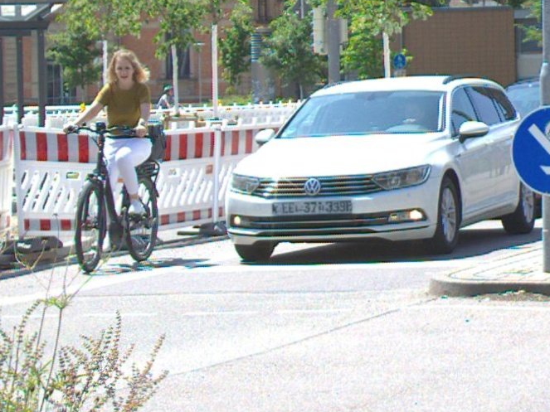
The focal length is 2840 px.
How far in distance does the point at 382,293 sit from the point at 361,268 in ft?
8.07

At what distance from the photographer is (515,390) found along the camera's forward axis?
44.9 feet

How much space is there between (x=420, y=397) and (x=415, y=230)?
9.25 meters

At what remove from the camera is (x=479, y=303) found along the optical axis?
1846 cm

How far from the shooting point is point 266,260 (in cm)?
2390

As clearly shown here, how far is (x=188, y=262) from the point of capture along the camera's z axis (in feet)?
79.0

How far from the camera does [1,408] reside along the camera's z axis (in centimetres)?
861

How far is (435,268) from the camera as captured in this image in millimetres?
22072

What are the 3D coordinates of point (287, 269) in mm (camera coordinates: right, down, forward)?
(99, 497, 22717)

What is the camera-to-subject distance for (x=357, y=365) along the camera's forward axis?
48.7 ft

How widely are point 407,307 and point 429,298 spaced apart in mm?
787

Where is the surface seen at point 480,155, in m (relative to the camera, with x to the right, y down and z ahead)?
(1.72, -0.42, 23.69)

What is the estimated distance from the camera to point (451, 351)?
15390 mm

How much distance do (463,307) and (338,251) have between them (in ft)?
22.1

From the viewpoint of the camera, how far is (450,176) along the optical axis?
2294 centimetres

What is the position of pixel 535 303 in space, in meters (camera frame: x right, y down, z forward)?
(1.67, 0.62, 18.22)
